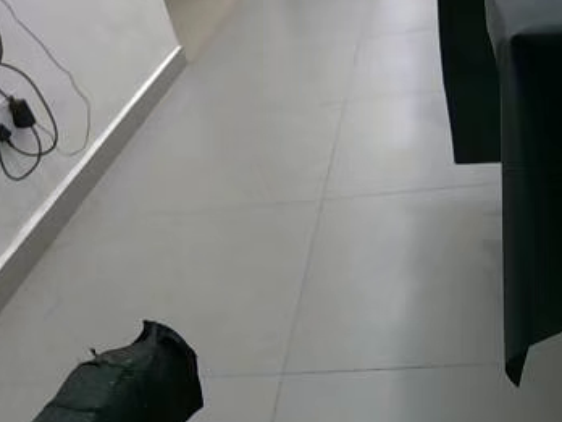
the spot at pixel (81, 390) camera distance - 0.083 meters
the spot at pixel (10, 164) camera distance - 1.542 meters
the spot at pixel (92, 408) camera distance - 0.078 meters
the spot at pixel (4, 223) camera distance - 1.500 meters
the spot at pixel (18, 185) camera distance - 1.557 meters
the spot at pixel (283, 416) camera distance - 1.028 meters
